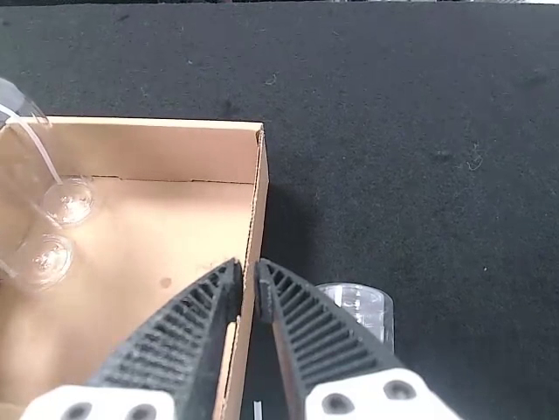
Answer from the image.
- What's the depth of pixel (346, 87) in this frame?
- approx. 303 mm
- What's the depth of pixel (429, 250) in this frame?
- approx. 232 mm
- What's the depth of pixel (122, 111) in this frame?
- approx. 307 mm
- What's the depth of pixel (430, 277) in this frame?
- approx. 224 mm
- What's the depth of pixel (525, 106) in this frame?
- approx. 282 mm
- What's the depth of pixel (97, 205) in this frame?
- approx. 250 mm
